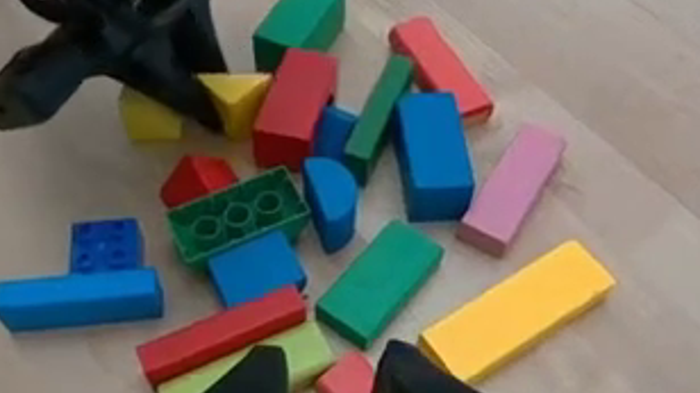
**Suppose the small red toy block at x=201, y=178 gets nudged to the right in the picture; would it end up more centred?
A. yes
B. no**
A

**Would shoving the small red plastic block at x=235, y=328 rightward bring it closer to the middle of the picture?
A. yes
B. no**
A

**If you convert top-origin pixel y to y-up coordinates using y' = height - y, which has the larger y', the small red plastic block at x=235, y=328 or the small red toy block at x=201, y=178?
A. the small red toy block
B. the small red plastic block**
A

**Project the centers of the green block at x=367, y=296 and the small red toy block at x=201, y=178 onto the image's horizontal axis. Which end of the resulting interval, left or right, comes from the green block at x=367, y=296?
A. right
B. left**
A

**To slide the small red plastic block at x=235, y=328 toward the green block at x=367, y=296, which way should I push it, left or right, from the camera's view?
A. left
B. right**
B

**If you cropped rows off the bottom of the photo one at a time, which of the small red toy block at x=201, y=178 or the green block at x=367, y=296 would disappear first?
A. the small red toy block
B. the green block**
B

